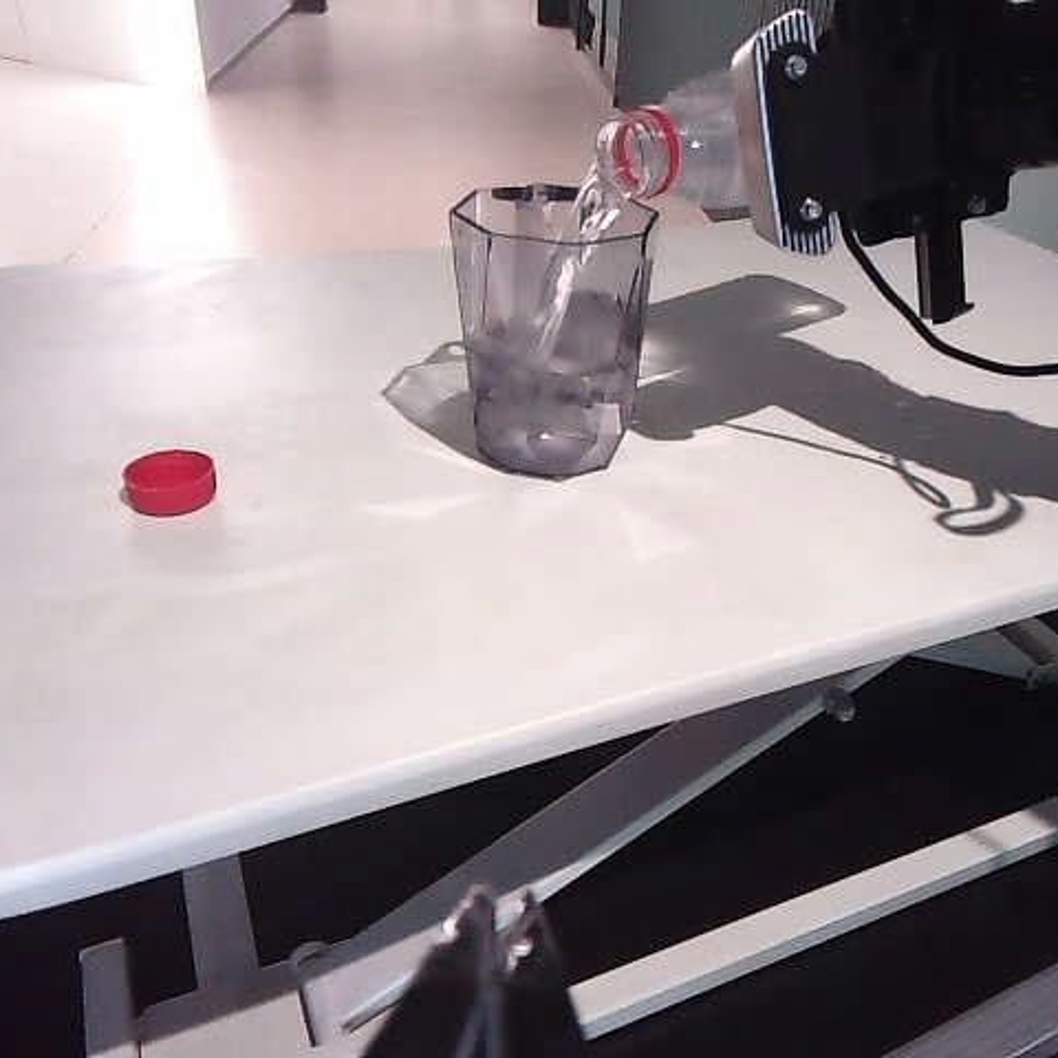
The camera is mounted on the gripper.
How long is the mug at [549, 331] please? 12.3 cm
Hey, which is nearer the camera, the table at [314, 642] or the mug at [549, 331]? the table
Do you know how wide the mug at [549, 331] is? 7.4 cm
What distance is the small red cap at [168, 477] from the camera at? 39.2 cm
